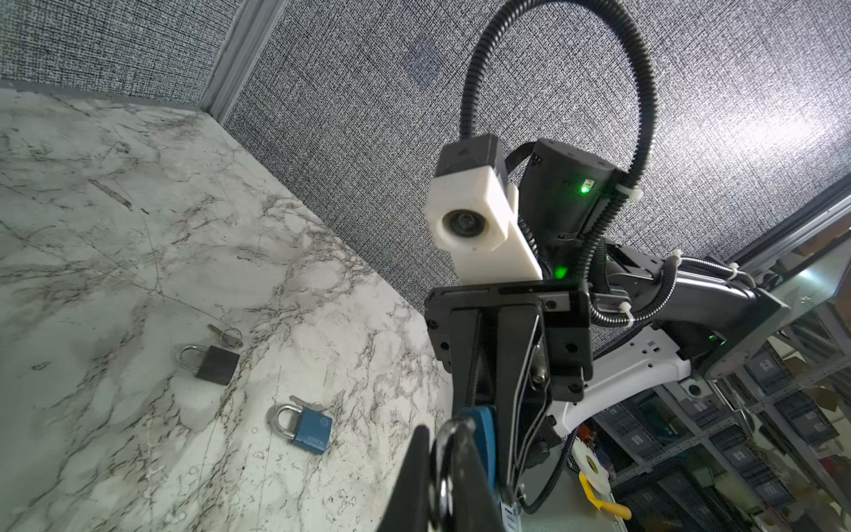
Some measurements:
**Question:** Relative to the camera, what is the 3D location of the silver key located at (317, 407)? Give three values in centimeters along the axes x right, y down, z forward.
**Answer:** (-14.2, 14.8, 35.0)

